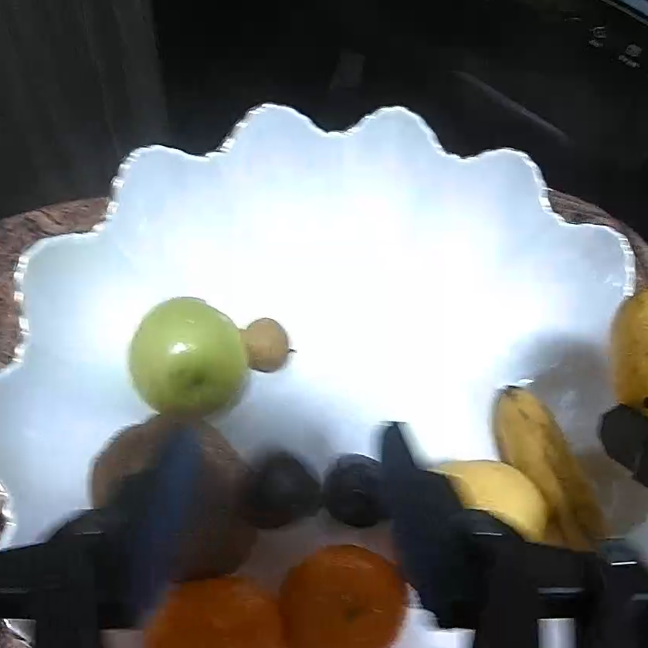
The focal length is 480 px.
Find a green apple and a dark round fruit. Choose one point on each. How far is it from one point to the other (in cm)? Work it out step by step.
Green apple: pixel (185, 354), depth ≈ 16.8 cm
Dark round fruit: pixel (353, 493), depth ≈ 16.4 cm
Difference in the image plane ≈ 8.0 cm
Depth difference = 16.8 − 16.4 = 0.4 cm
Total distance = √(difference in the image plane² + depth difference²) = √(8.0² + 0.4²) = 8.0 cm
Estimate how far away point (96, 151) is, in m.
0.445
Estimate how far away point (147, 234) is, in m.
0.190
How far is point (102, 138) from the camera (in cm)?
44.6
